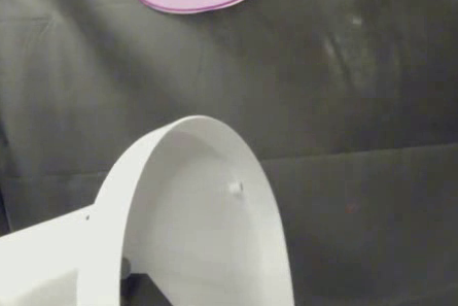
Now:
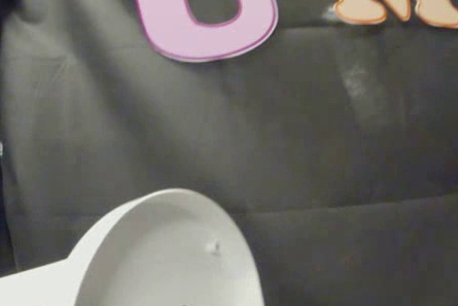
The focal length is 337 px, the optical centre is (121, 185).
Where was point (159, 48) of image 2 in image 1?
[148, 2]
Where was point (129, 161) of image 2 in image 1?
[123, 113]
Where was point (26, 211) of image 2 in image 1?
[19, 173]
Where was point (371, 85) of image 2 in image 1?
[363, 35]
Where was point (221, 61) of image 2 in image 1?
[213, 12]
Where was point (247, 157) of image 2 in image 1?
[246, 105]
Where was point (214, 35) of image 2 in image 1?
out of view
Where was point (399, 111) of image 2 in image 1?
[393, 61]
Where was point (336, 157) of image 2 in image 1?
[334, 104]
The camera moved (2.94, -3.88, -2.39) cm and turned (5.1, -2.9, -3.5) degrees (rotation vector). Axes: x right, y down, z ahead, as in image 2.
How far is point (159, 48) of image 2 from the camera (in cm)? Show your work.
Same point in image 1: (148, 2)
Lens distortion: too large to triangulate
Estimated depth ≈ 60.2 cm
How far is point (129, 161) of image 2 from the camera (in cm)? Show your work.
Same point in image 1: (123, 113)
Lens distortion: too large to triangulate
Estimated depth ≈ 65.4 cm
